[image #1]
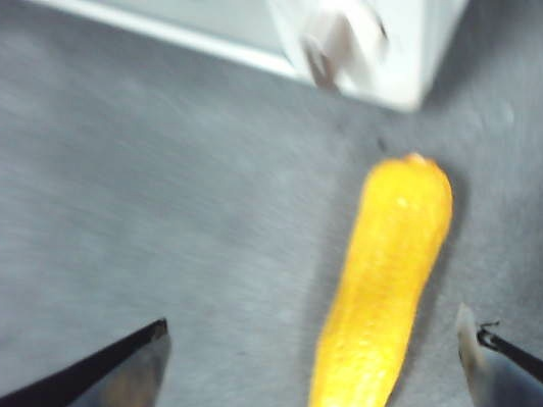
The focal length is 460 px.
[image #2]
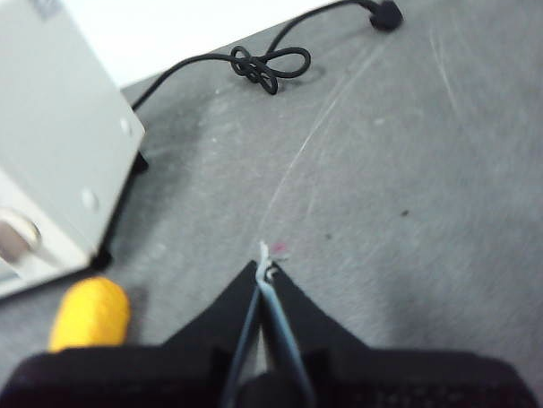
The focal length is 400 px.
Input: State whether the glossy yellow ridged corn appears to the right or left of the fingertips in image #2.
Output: left
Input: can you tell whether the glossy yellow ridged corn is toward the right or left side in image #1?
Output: right
